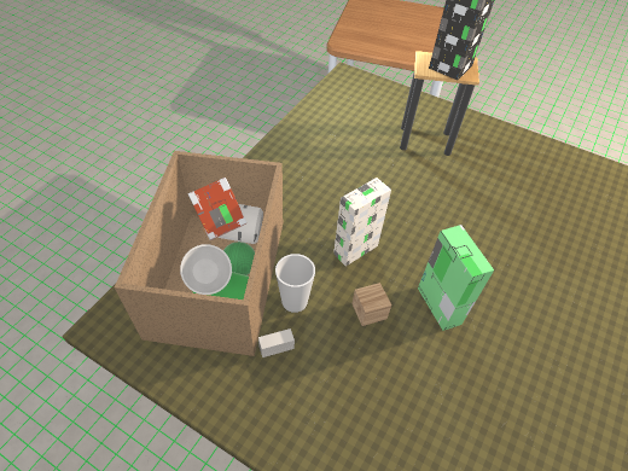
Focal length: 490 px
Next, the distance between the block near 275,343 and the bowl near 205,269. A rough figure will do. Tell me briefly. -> Around 0.17 m, point to point.
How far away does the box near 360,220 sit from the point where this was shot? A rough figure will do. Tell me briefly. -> Depth: 0.87 m.
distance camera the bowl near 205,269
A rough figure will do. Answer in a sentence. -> The depth is 0.84 m.
